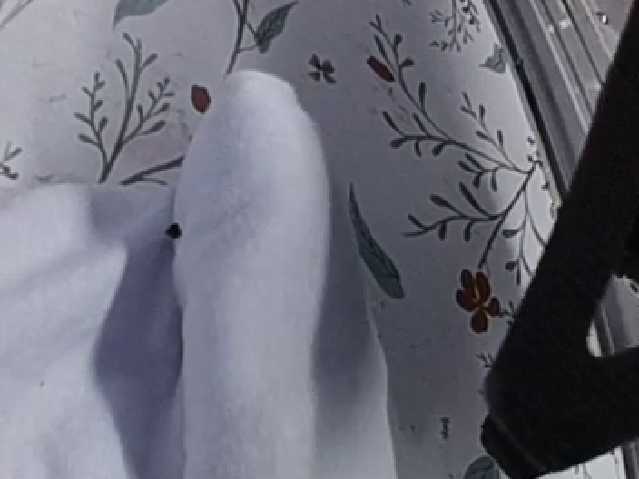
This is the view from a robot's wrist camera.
[request] From where this photo was taken, how far away is pixel (180,318)? A rough figure will do.
[reply] Around 105 millimetres
[request] From where this photo was taken, how far away is the white underwear at (8,414)? A rough figure will do.
[reply] Around 81 millimetres
[request] From where this photo was taken, how far away is pixel (44,450)? A rough figure will do.
[reply] Around 83 millimetres
[request] From where this photo was taken, how far away is pixel (496,334)? A rough figure will do.
[reply] Around 172 millimetres
[request] From where this photo was taken, how far away is pixel (590,185)? A rough figure will do.
[reply] Around 75 millimetres
[request] From where this photo was taken, how far away is pixel (585,91)? A rough figure will do.
[reply] Around 288 millimetres
[request] Report the depth value at pixel (60,363). A rough figure will do.
[reply] Around 91 millimetres
[request] How much distance separates the camera from pixel (275,409)? A rough figure will do.
[reply] Around 85 millimetres
